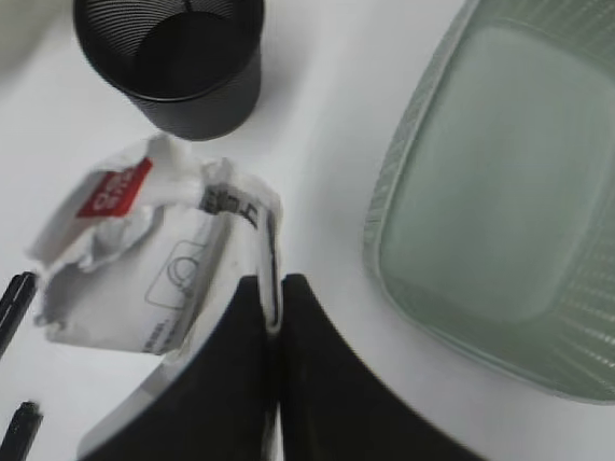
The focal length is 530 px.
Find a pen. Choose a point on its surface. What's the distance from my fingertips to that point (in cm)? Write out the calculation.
Where the fingertips would meet: at (274, 317), depth ≈ 12.1 cm
Pen: at (25, 424), depth ≈ 30.7 cm
Forward = object depth - fingertip depth = 30.7 - 12.1 = 18.6 cm
Right of the fingertips ≈ -14.5 cm
Down from the fingertips ≈ 10.0 cm
Total distance = √(forward² + right² + down²) = √(18.6² + (-14.5)² + 10.0²) = 25.6 cm
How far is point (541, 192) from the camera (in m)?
0.328
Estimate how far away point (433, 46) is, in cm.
32.9
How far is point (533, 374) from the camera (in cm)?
24.6
